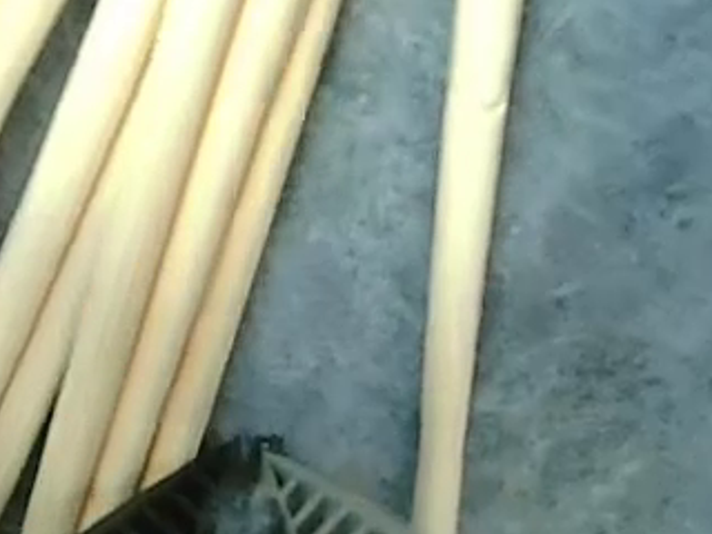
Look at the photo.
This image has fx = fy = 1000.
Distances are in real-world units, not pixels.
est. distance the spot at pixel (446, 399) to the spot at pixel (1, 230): 2 in.
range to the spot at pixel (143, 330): 4 in.
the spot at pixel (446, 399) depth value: 5 in.
